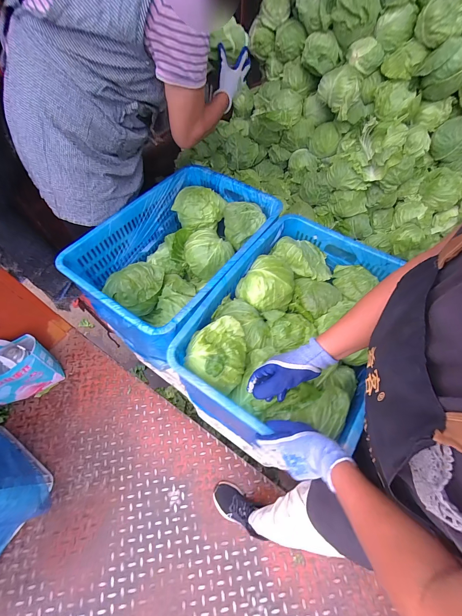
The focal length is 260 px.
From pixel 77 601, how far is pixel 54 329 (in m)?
0.99

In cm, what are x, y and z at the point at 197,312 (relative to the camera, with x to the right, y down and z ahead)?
(-8.2, 1.2, 62.8)

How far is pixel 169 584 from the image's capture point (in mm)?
876

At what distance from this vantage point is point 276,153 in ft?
4.72

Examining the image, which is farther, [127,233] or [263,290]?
[127,233]

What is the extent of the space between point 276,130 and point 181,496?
1.74 meters

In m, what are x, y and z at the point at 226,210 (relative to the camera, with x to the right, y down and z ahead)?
(-0.015, -0.328, 0.868)

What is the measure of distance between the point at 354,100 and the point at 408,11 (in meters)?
0.31

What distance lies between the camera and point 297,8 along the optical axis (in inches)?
46.06

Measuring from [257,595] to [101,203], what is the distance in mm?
1375

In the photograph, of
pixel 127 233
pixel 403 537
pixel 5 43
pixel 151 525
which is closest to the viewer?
pixel 403 537

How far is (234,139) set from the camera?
4.358 feet

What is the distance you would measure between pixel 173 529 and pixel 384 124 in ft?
6.06

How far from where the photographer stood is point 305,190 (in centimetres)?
131.0

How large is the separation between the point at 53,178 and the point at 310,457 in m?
0.87

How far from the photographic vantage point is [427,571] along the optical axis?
238 millimetres

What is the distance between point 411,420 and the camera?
0.23 metres

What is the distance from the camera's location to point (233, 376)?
587 mm

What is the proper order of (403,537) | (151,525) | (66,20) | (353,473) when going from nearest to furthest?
(403,537)
(353,473)
(66,20)
(151,525)

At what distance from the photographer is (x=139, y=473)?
3.386 ft

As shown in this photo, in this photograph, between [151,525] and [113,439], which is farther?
[113,439]

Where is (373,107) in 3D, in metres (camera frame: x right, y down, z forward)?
(0.671, -0.945, 1.211)

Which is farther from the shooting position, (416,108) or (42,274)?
(416,108)
